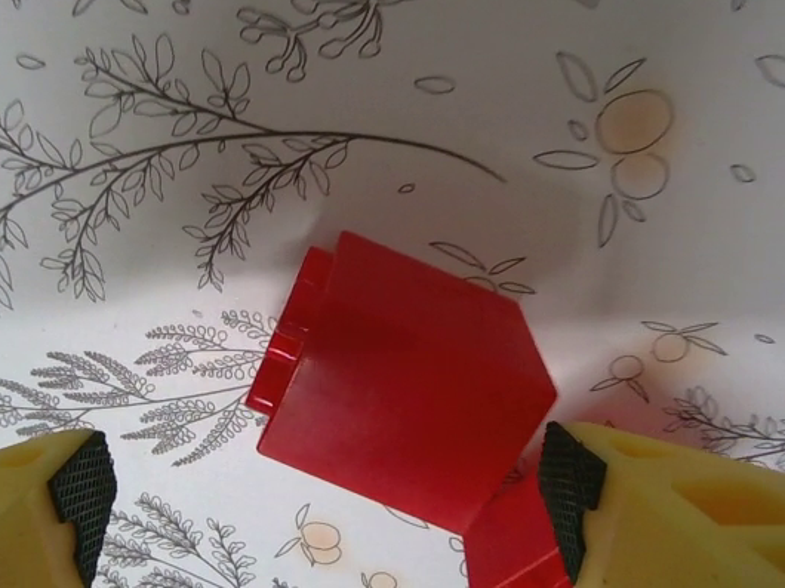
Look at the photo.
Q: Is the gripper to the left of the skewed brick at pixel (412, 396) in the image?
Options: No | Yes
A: Yes
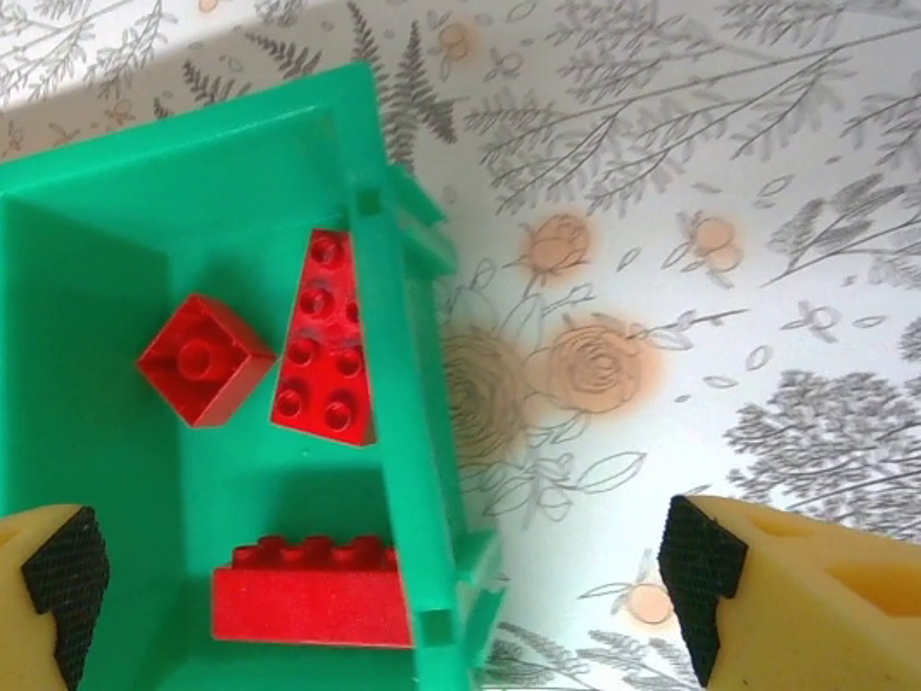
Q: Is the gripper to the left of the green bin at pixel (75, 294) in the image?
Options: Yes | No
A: No
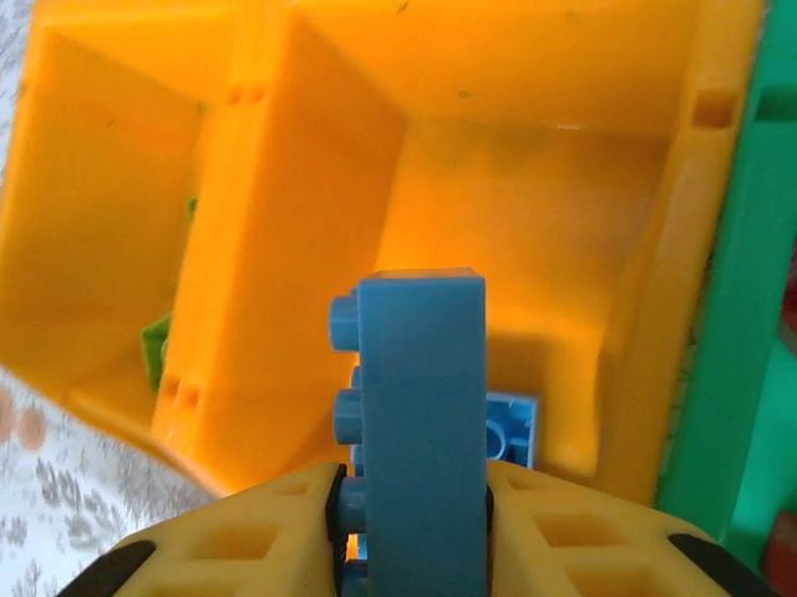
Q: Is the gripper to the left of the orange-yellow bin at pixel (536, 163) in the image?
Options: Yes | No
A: Yes
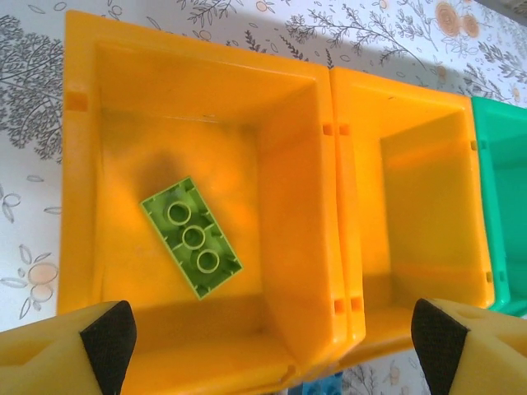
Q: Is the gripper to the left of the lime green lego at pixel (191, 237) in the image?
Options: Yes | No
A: No
